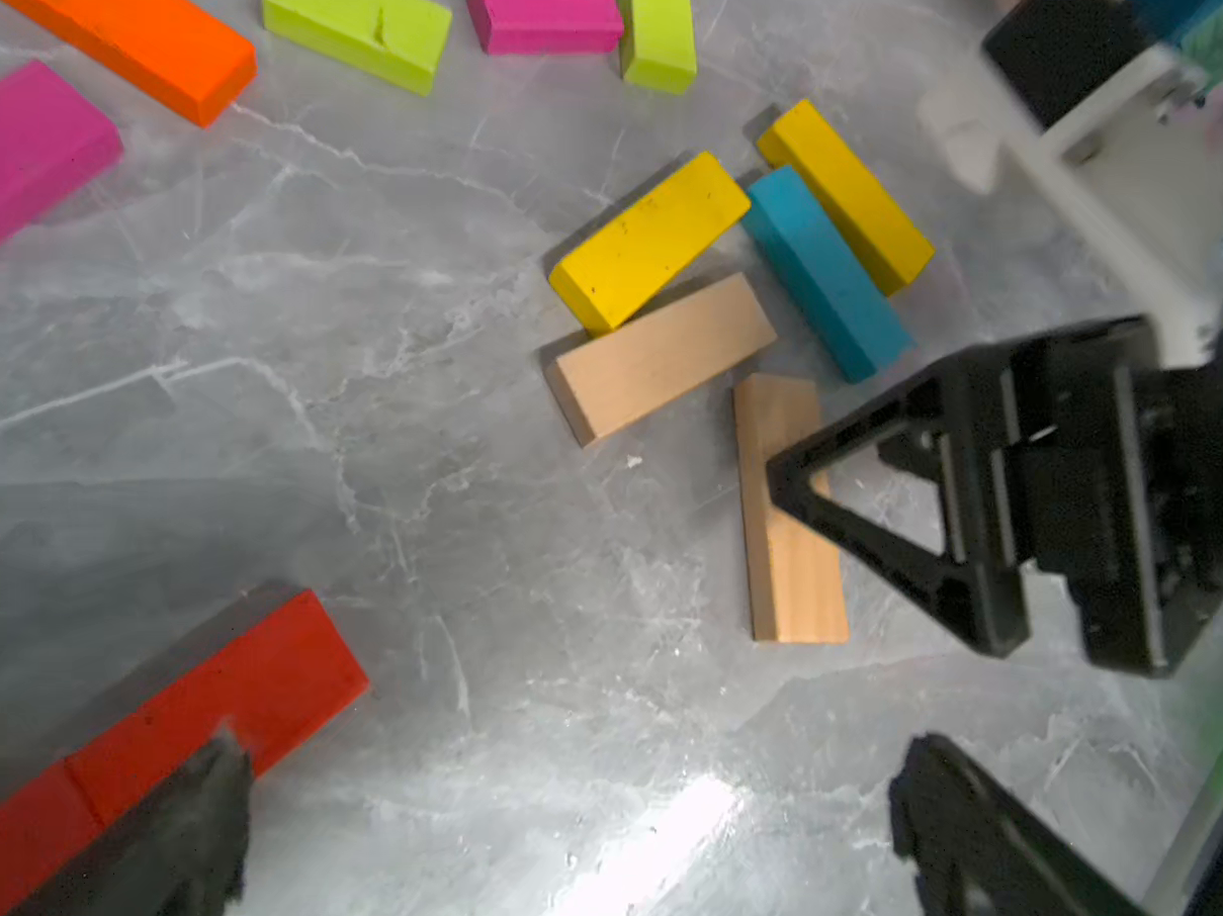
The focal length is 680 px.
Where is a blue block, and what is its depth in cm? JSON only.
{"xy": [848, 311], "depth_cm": 28.2}
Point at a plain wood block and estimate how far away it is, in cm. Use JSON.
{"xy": [632, 370], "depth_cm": 23.8}
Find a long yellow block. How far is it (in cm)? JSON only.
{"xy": [618, 269], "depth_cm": 24.8}
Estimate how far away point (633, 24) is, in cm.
29.0
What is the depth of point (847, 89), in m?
0.351
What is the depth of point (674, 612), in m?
0.228
